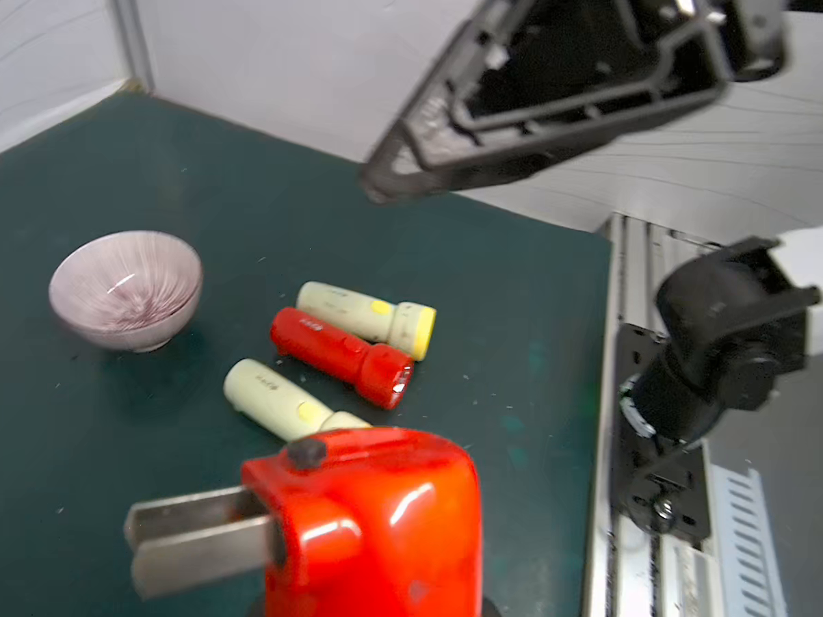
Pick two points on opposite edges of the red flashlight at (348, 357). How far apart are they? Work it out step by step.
Real size: about 12.4 cm
Edge pixels: (273, 320), (405, 386)
Size in pixels = sqrt((405 - 273)^2 + (386 - 320)^2) = 148 px
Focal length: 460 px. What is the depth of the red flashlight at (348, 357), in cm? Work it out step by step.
Depth = focal length * real size / size in pixels = 460 * 12.4 / 148 = 38.5 cm
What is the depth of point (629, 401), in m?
0.390
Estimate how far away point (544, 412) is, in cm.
39.8
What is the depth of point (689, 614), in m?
0.307
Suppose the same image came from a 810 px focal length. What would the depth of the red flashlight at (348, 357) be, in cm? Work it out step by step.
Depth = focal length * real size / size in pixels = 810 * 12.4 / 148 = 67.9 cm
